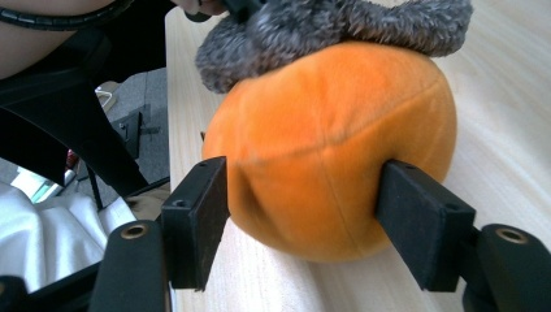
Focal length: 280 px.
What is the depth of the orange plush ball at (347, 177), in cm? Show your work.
True span ≈ 8.1 cm
Endpoints: (301, 58), (376, 251)
Span in pixels = √((376 − 301)² + (251 − 58)²) = 207 px
Distance from the camera = focal length × true span ÷ span in pixels = 280 × 8.1 ÷ 207 = 11.0 cm
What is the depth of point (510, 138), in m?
0.18
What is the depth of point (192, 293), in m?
0.18
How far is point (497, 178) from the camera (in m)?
0.17
